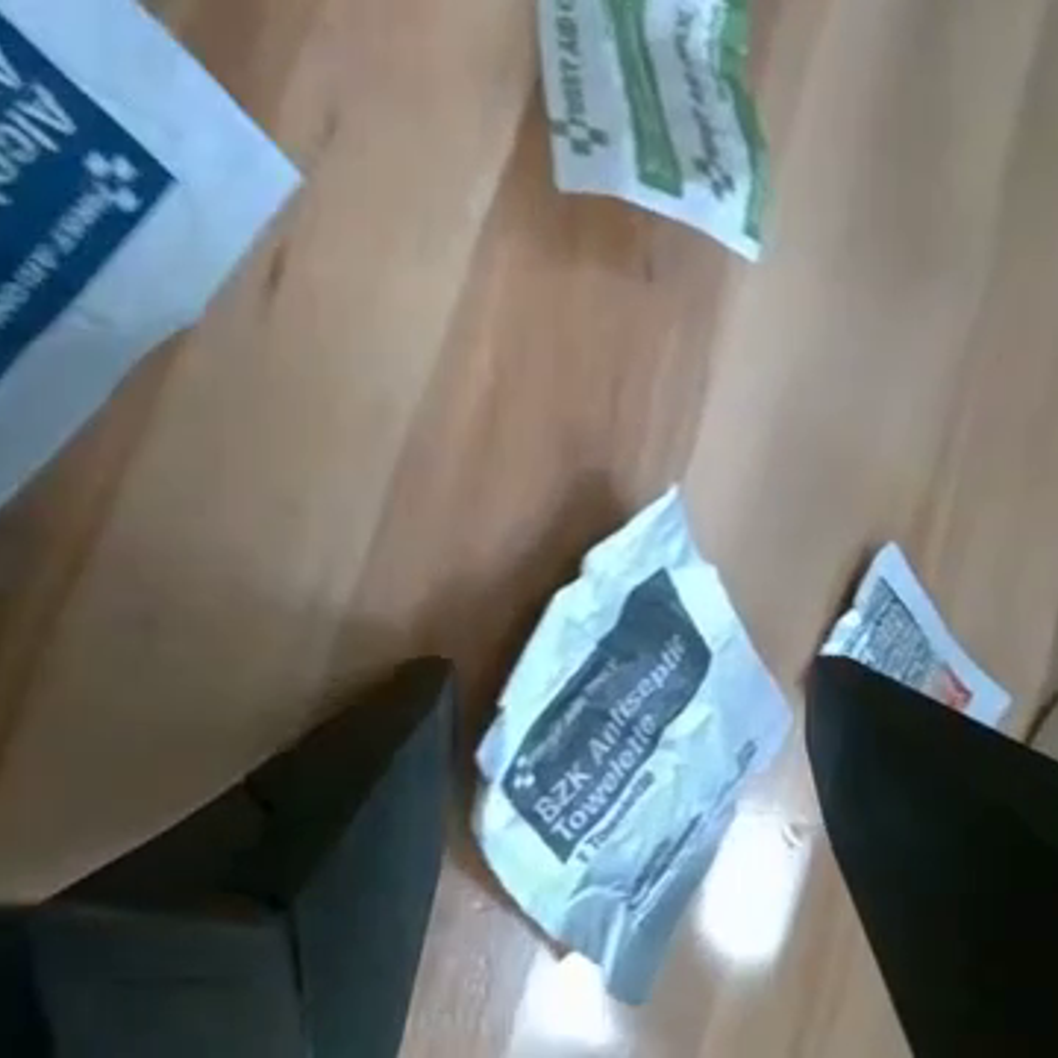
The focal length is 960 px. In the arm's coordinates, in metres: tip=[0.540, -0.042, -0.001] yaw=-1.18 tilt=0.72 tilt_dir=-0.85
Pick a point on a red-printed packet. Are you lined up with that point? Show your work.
Red-printed packet: at (915, 653)
Spot straight below the gripper: (599, 682)
Offset right in the image ≈ 0.070 m
Offset up in the image ≈ -0.007 m (as if seen from straight overhead; perspective puts the point's pixel above the landing spot)
Image right, in the arm's axes = (cos(yaw), sin(yaw)) = (cos(-1.18), sin(-1.18)) = (0.381, -0.925)
Image up, in the arm's axes = (-sin(yaw), cos(yaw)) = (0.925, 0.381)
Move = offset right × image right + offset up × image up = 0.070 × (0.381, -0.925) + (-0.007) × (0.925, 0.381) = (0.020, -0.067) m
New position = tip + move = (0.540, -0.042) + (0.020, -0.067) = (0.560, -0.109) m
Distance to move = √(0.020² + (-0.067)²) = 0.070 m
Lined up (within 0.02 m)? 0.070 ≥ 0.02, so no
